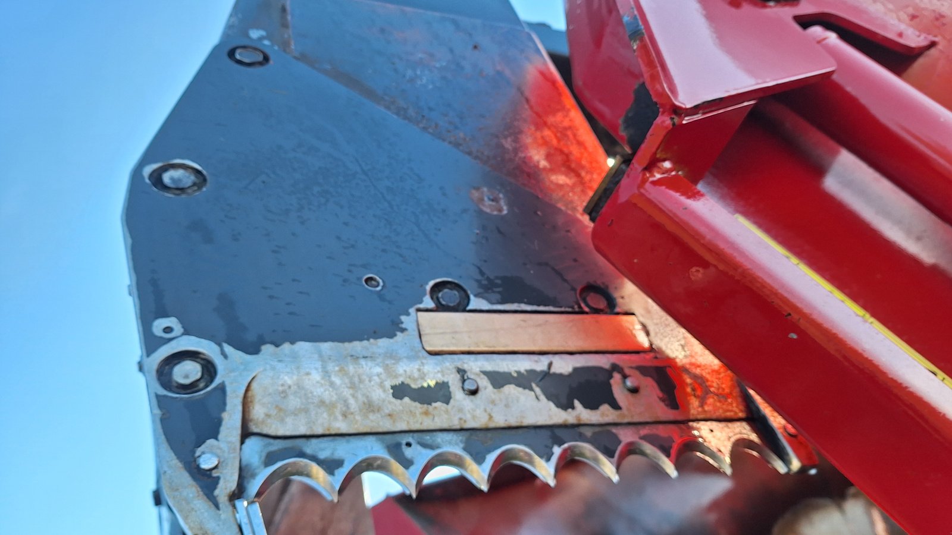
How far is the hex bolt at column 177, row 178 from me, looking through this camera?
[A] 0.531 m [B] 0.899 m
A
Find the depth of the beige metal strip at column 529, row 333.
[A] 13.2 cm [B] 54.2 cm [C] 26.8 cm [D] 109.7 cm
B
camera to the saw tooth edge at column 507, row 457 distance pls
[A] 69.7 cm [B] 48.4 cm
B
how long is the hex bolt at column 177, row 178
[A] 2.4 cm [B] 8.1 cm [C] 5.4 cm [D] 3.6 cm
D
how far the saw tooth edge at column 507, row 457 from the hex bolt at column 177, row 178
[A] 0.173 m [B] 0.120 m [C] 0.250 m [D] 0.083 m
C
